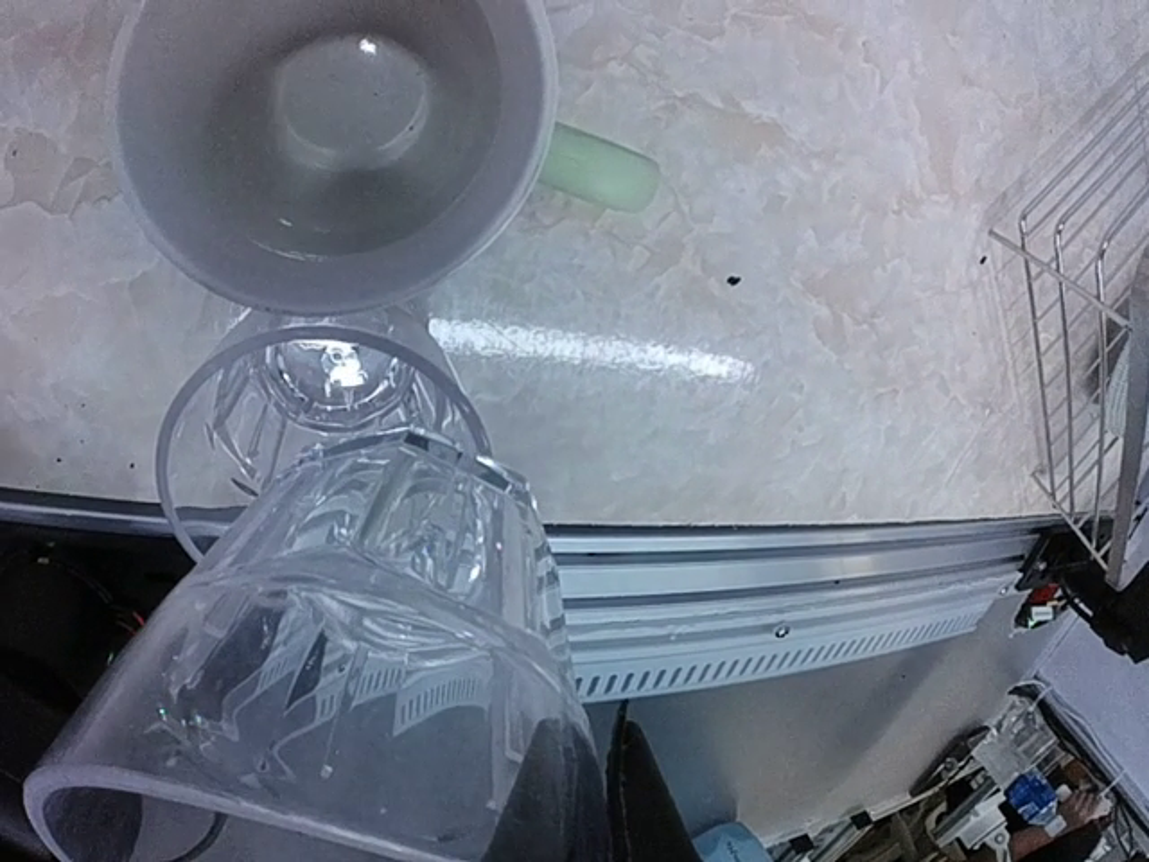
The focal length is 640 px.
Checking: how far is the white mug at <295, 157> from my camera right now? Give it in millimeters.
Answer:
Around 177 mm.
